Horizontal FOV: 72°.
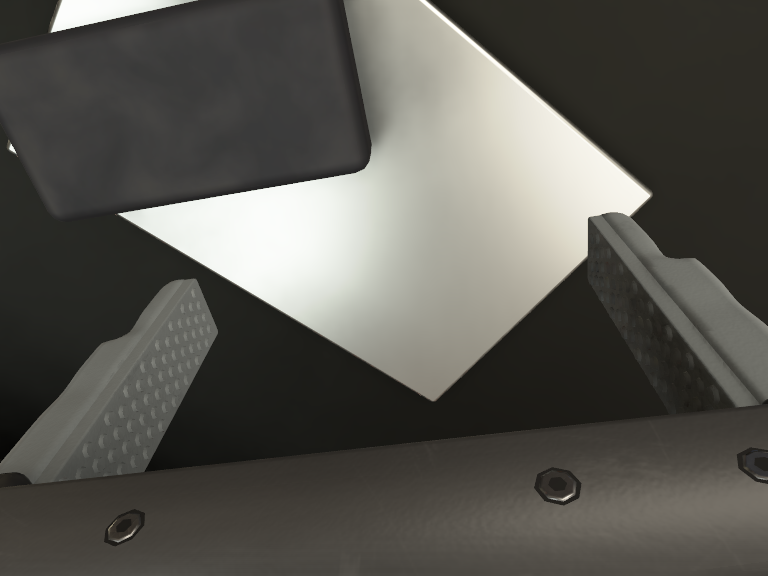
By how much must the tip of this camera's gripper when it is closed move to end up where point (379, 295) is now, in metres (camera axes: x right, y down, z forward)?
(-0.004, 0.007, 0.150)

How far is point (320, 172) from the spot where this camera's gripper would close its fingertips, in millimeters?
102

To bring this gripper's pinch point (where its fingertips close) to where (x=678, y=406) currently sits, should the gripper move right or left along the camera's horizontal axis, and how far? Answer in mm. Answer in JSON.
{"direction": "right", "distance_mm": 54}

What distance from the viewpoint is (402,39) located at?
0.771 feet

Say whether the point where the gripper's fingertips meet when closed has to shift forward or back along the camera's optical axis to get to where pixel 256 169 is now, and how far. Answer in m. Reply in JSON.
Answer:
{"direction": "forward", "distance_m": 0.084}

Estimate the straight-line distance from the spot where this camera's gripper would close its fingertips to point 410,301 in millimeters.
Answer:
153

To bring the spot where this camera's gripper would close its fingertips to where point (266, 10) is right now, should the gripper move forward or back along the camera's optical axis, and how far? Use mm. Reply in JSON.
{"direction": "forward", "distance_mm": 51}

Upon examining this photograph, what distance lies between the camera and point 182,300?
145 millimetres

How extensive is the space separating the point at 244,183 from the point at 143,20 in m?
0.074

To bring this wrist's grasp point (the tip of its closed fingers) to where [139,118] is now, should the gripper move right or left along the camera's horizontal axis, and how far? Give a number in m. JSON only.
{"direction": "left", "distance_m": 0.107}

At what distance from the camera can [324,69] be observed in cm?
21.4

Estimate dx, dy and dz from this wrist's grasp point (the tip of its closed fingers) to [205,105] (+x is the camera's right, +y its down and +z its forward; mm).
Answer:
(-77, -74, 70)

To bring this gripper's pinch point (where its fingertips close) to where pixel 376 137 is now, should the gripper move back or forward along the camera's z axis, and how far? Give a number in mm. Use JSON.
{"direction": "forward", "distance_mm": 105}

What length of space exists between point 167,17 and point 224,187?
7.1 cm

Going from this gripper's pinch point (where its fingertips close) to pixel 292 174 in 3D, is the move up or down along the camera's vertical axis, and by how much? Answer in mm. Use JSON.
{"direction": "up", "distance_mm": 48}

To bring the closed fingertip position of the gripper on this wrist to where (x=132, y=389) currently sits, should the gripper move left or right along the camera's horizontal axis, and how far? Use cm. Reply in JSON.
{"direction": "left", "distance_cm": 5.7}

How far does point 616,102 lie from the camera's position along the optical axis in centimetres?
25.8

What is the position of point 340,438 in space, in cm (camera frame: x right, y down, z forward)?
(-3.2, 10.9, 38.2)

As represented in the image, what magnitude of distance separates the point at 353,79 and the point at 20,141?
0.151 m

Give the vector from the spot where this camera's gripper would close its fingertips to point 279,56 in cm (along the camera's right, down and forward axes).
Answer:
(-4.4, -9.0, 6.0)
